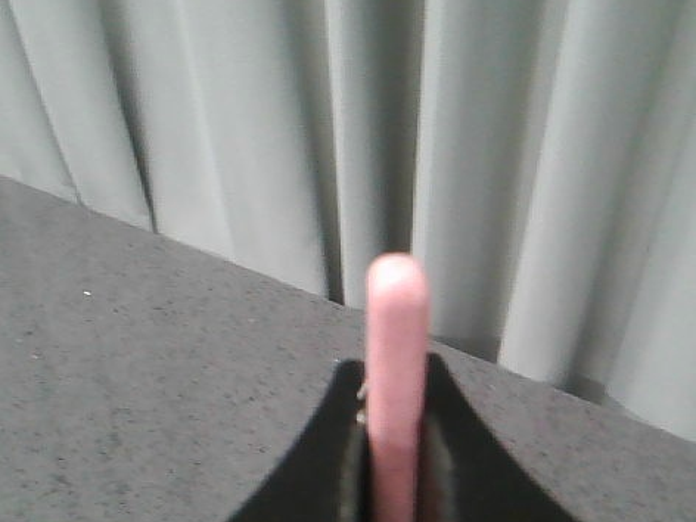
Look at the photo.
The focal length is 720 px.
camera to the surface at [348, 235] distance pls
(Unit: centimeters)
Around 61 centimeters.
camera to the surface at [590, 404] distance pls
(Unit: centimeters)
Around 56 centimeters.
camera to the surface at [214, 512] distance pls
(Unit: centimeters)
Around 49 centimeters.
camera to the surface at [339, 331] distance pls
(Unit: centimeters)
Around 63 centimeters.
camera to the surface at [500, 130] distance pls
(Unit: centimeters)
Around 52 centimeters.
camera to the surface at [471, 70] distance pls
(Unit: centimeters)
Around 49 centimeters.
